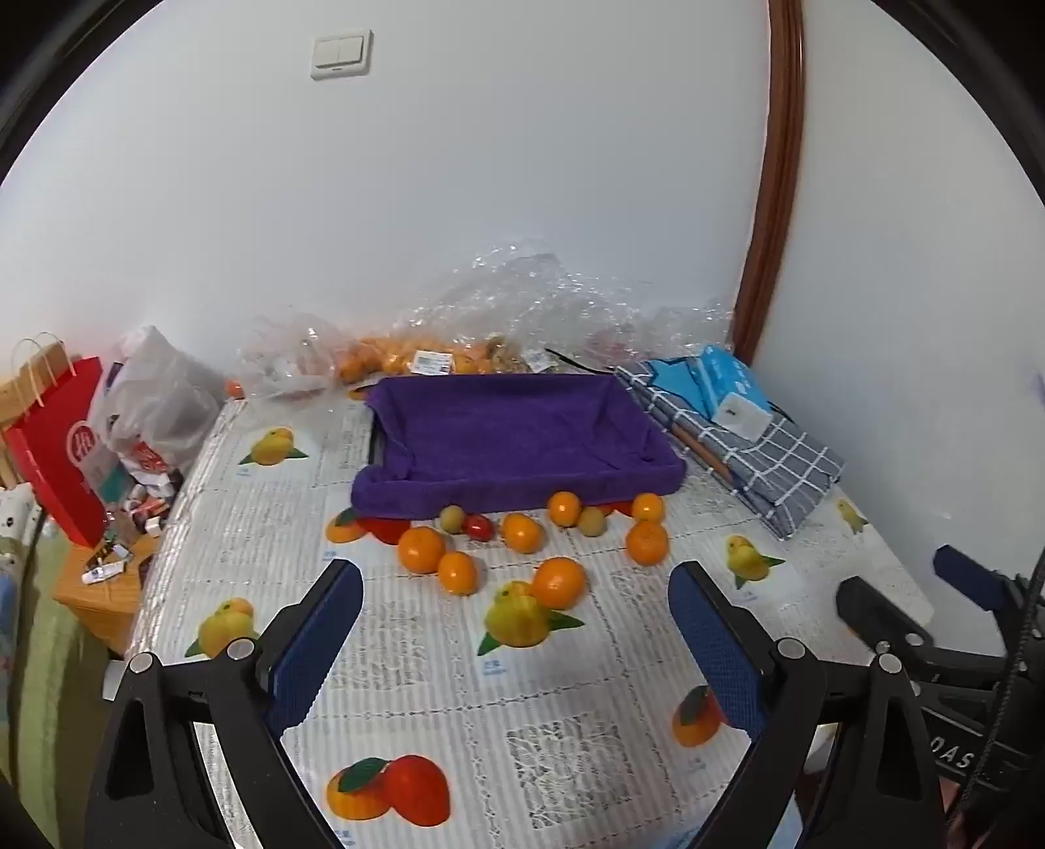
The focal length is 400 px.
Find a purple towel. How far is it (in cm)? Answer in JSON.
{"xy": [484, 443], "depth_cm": 46.0}
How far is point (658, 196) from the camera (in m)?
0.570
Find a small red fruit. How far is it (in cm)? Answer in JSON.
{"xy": [477, 526], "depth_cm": 34.8}
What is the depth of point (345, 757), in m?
0.190
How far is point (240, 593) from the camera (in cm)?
26.9
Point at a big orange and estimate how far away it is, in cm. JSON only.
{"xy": [418, 546], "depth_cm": 31.1}
